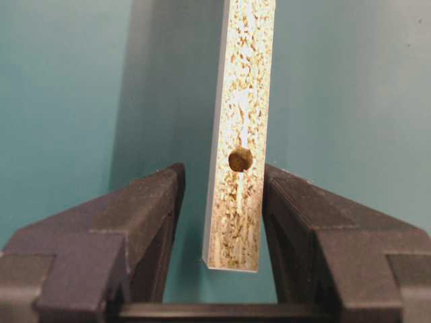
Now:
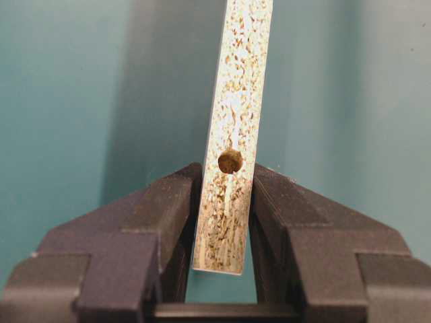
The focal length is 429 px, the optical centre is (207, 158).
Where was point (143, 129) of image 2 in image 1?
[146, 128]
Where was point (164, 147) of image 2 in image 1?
[168, 146]
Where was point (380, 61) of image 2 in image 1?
[377, 57]
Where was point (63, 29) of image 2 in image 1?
[65, 31]
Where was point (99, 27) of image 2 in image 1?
[101, 29]
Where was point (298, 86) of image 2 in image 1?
[298, 83]
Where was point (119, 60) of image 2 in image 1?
[121, 61]
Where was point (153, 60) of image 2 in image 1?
[155, 60]
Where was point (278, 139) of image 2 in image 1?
[280, 136]
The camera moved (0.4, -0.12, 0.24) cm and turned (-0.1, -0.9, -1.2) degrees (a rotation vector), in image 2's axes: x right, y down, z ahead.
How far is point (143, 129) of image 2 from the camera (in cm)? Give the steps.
Same point in image 1: (146, 128)
Lens distortion: small
Without the rotation = (146, 128) rotated by (0.1, 0.9, 1.2) degrees = (154, 126)
Shift in x = 154 - 143 = 11 px
Pixels from centre = 154 - 207 = -53 px
Depth = (focal length * move right - pixels from centre * move ahead) / shift = (429 * 0.4 - (-53) * 0.24) / 11 = (171.6 - (-12.72)) / 11 = 184.32 / 11 = 16.8 cm
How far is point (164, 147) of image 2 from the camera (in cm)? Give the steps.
Same point in image 1: (168, 146)
Lens distortion: small
Without the rotation = (168, 146) rotated by (0.1, 0.9, 1.2) degrees = (175, 145)
Shift in x = 175 - 164 = 11 px
Pixels from centre = 175 - 207 = -32 px
Depth = (focal length * move right - pixels from centre * move ahead) / shift = (429 * 0.4 - (-32) * 0.24) / 11 = (171.6 - (-7.68)) / 11 = 179.28 / 11 = 16.3 cm
